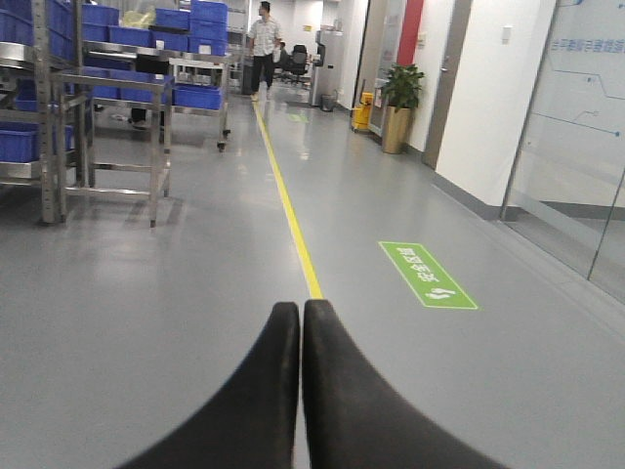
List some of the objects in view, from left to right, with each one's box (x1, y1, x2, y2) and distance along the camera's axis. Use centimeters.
1. blue plastic bin: [0, 122, 39, 163]; 225.2 cm
2. metal rack: [0, 0, 72, 223]; 223.3 cm

